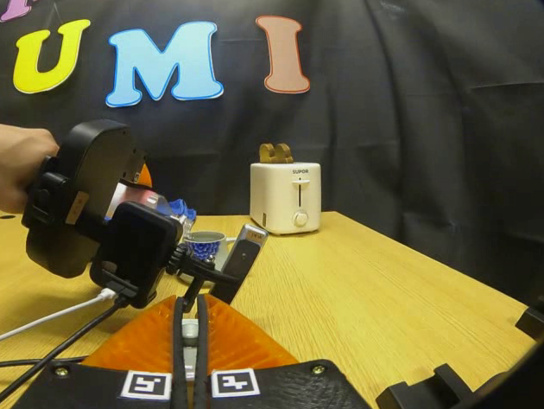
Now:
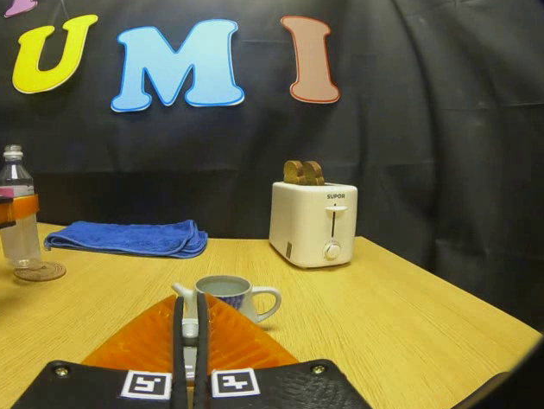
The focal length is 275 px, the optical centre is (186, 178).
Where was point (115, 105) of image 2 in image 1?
[109, 102]
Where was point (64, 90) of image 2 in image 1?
[62, 89]
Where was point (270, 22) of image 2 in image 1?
[247, 22]
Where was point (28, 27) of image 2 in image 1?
[25, 31]
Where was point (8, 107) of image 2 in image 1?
[10, 106]
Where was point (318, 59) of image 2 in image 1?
[290, 54]
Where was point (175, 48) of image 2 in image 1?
[161, 49]
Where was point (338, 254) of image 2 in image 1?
[306, 222]
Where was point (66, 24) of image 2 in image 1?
[61, 28]
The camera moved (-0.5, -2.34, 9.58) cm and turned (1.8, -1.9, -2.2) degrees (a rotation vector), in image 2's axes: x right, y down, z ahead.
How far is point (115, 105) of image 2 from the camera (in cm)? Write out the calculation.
Same point in image 1: (109, 102)
Lens distortion: too large to triangulate
Estimated depth ≈ 69.5 cm
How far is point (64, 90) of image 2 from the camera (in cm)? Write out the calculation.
Same point in image 1: (62, 89)
Lens distortion: too large to triangulate
Estimated depth ≈ 71.3 cm
